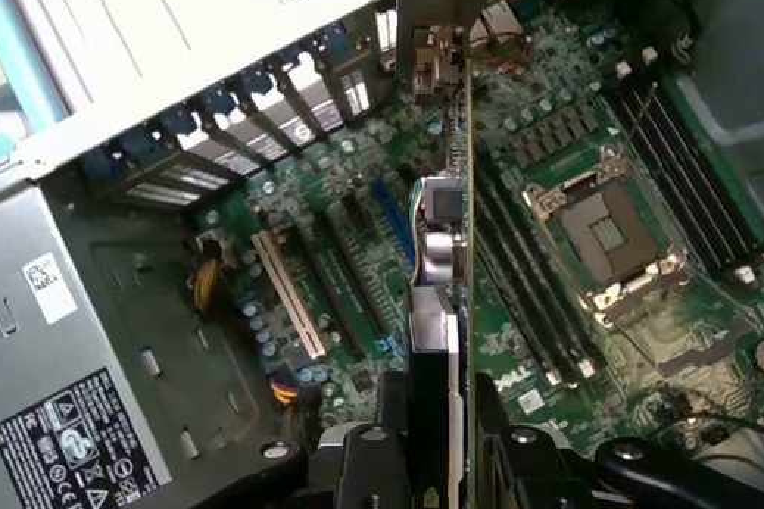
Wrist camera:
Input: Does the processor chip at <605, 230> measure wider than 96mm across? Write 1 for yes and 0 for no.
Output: 0
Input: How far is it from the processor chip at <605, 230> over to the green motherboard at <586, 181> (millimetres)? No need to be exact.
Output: Approx. 33mm
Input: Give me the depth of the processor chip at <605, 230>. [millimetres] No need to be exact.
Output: Approx. 373mm
